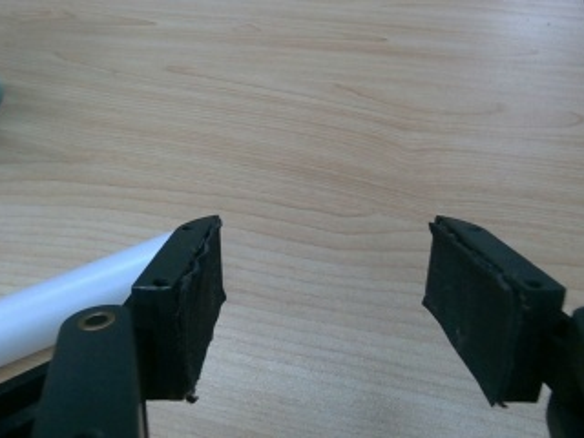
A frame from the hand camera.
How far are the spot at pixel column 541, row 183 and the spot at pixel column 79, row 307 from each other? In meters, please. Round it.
0.22 meters

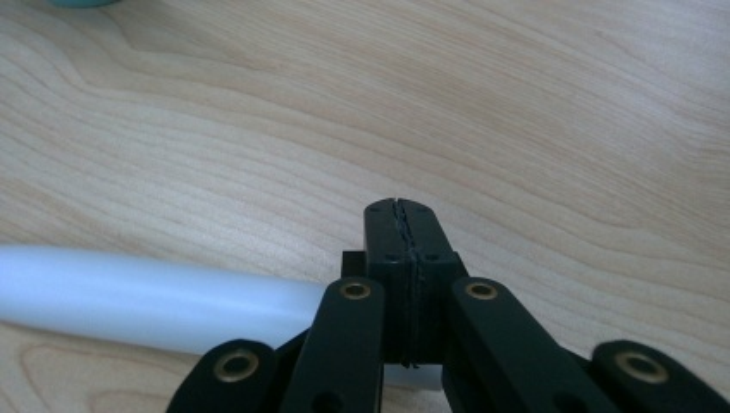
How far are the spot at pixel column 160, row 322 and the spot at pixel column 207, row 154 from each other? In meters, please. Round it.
0.07 meters

